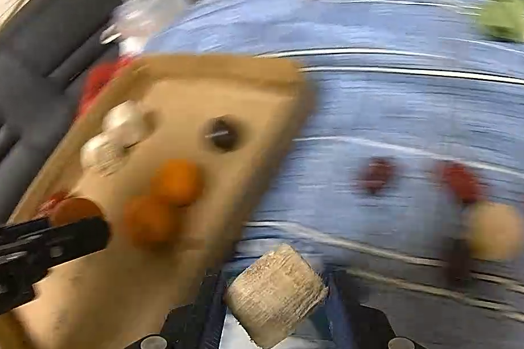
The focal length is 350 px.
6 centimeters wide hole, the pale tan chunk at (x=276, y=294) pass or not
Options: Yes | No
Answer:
Yes
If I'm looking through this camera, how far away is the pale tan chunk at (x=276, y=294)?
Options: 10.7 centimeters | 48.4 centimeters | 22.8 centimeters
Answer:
10.7 centimeters
